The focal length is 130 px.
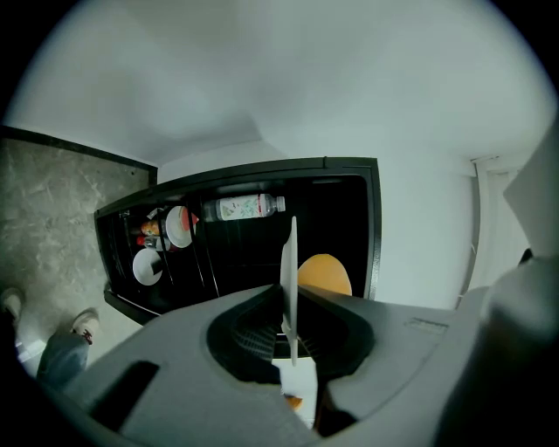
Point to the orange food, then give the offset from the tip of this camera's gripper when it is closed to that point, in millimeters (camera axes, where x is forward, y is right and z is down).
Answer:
(323,275), offset (21, 36, 3)

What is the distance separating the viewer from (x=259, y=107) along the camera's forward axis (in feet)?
1.15

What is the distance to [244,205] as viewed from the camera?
320mm

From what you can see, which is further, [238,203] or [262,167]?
[238,203]

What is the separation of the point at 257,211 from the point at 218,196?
4.25 inches

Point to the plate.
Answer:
[290,263]

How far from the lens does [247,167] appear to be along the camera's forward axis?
8.50 inches

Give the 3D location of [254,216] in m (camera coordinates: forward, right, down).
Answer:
(0.333, -0.072, -0.014)

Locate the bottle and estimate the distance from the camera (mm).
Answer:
[240,207], 320 mm

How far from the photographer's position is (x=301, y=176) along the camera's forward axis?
0.722 feet

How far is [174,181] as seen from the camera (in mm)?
222

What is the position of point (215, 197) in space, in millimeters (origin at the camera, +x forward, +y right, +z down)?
(319, -177, -65)

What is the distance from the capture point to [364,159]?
20.7cm

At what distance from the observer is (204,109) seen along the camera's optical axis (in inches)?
12.03

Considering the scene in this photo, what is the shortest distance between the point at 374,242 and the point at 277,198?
243 millimetres

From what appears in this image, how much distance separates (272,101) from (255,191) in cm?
30.7

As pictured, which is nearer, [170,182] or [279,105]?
[170,182]

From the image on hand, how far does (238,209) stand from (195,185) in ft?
0.40

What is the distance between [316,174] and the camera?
21.8cm
